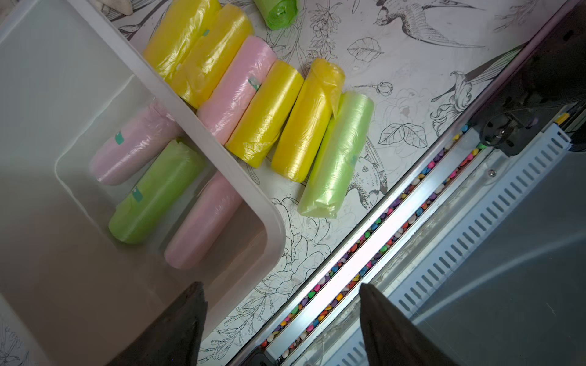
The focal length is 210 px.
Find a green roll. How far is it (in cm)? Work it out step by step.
Pixel: (345, 138)
Opposite edges: (315, 217), (361, 94)
Apparent size = sqrt((361 - 315)^2 + (217 - 94)^2) = 131 px
Actual size ≈ 15.2 cm
Depth = focal length * actual size / apparent size = 210 * 15.2 / 131 = 24.4 cm
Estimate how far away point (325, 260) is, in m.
0.30
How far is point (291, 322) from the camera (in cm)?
29.4
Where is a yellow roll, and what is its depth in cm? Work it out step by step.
Pixel: (318, 99)
Opposite edges: (291, 112), (326, 127)
Apparent size = sqrt((326 - 291)^2 + (127 - 112)^2) = 38 px
Actual size ≈ 4.8 cm
Depth = focal length * actual size / apparent size = 210 * 4.8 / 38 = 26.5 cm
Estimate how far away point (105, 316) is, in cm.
21.0
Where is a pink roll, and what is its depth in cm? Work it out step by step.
Pixel: (220, 112)
Opposite edges: (221, 79), (252, 97)
Apparent size = sqrt((252 - 221)^2 + (97 - 79)^2) = 36 px
Actual size ≈ 4.7 cm
Depth = focal length * actual size / apparent size = 210 * 4.7 / 36 = 27.4 cm
